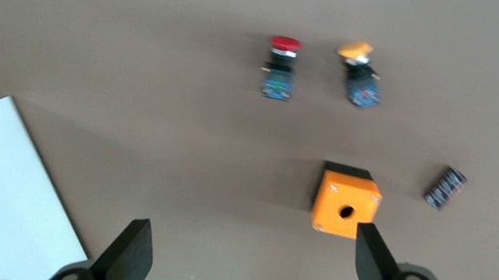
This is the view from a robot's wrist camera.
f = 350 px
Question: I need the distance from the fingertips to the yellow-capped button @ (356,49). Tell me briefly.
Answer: Around 32.2 centimetres to the yellow-capped button @ (356,49).

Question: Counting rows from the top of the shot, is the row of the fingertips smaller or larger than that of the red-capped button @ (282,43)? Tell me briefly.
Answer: The row number is larger for the fingertips.

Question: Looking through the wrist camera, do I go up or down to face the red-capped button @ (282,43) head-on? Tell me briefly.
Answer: In the picture, up.

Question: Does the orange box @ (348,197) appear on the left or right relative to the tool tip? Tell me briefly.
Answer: right

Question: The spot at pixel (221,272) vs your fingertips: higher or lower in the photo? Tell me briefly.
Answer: The spot at pixel (221,272) is lower in the photo.

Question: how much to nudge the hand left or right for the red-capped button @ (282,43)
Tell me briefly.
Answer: Estimate: 1.7 centimetres to the right.

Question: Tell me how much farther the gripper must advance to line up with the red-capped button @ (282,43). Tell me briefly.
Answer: Approx. 28.4 centimetres.

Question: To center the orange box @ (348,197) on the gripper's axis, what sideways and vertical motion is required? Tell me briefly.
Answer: You'd move 10.5 centimetres to the right and 10.0 centimetres down.

